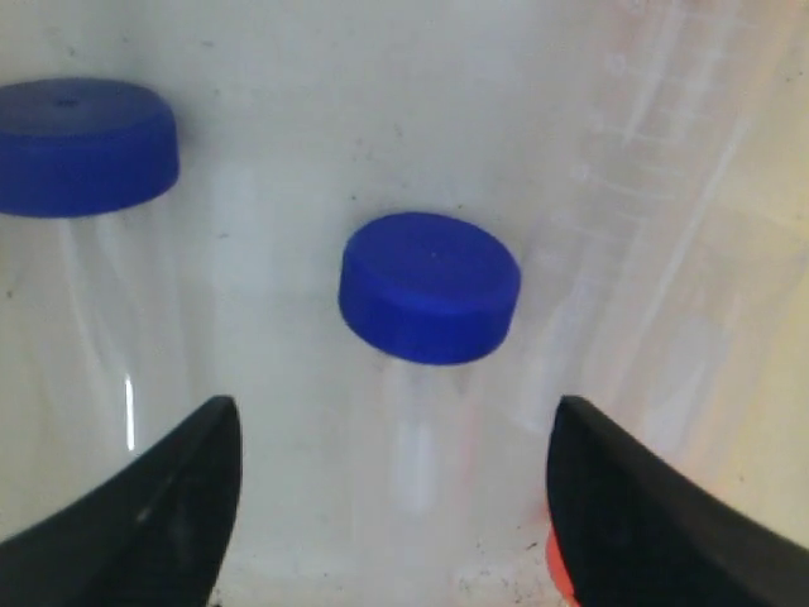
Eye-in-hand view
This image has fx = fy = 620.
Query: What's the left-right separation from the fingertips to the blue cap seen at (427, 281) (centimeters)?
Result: right: 0.5
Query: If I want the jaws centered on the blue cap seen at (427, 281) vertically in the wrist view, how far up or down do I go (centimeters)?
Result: up: 3.2
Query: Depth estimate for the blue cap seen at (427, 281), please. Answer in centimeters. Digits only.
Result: 11.2
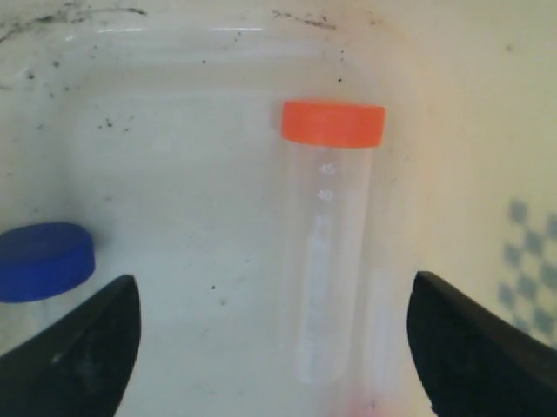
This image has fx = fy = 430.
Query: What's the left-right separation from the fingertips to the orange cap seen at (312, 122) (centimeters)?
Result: right: 1.3
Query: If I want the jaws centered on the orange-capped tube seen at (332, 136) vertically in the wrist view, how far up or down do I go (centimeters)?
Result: up: 3.8
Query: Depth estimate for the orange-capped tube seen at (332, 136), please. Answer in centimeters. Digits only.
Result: 14.7
